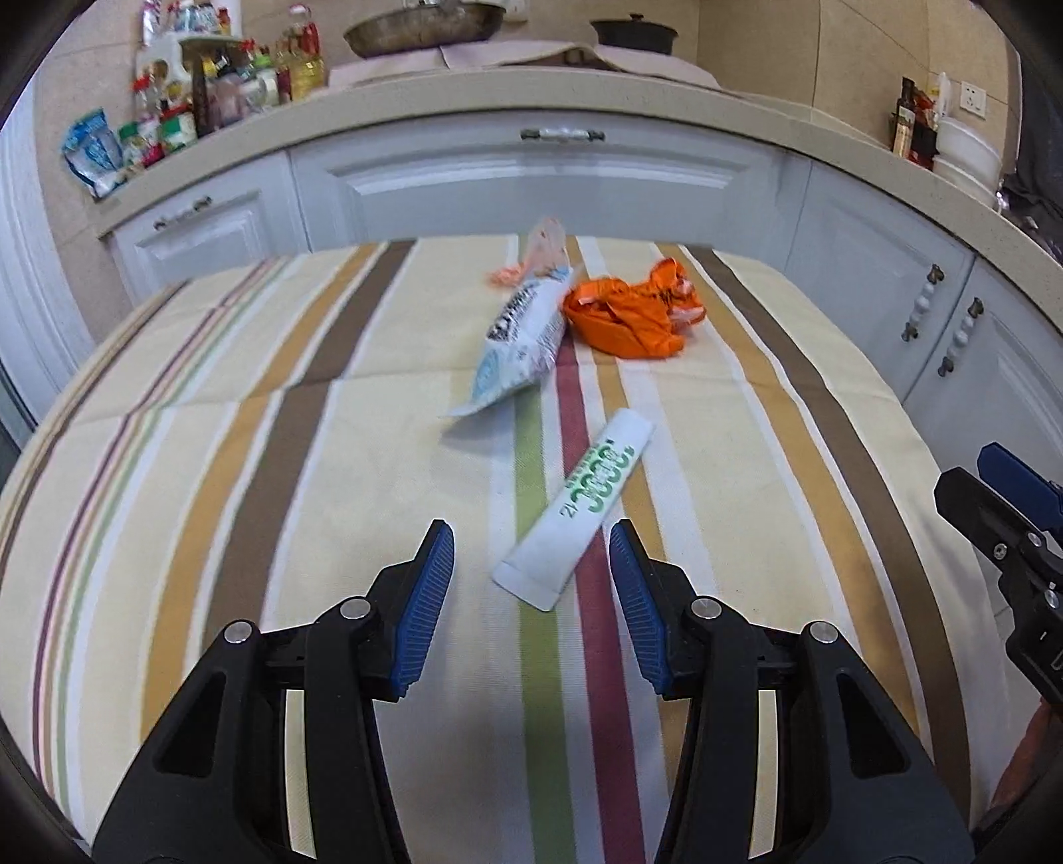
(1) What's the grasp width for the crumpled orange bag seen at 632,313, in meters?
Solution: 0.044
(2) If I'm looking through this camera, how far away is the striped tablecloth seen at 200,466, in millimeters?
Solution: 163
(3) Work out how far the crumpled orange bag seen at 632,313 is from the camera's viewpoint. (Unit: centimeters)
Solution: 20.3
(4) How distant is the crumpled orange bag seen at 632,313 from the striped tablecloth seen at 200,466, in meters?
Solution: 0.243
